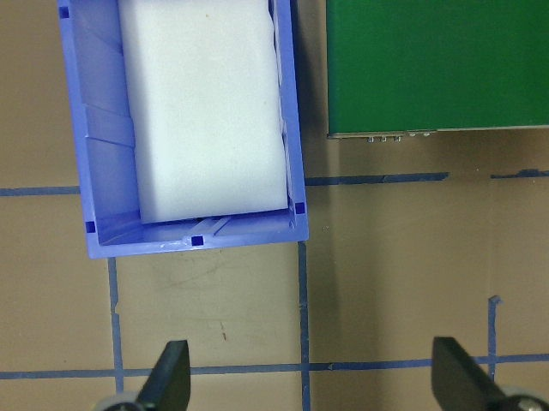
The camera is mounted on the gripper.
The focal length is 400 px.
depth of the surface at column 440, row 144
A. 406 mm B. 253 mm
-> A. 406 mm
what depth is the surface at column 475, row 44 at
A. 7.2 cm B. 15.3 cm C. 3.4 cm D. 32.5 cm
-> D. 32.5 cm
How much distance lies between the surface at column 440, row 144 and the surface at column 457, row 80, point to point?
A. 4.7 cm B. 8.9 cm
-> B. 8.9 cm
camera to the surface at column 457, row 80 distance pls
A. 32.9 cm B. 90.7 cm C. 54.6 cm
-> A. 32.9 cm
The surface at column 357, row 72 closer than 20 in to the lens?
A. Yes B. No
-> A. Yes
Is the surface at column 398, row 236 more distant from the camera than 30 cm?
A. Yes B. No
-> A. Yes
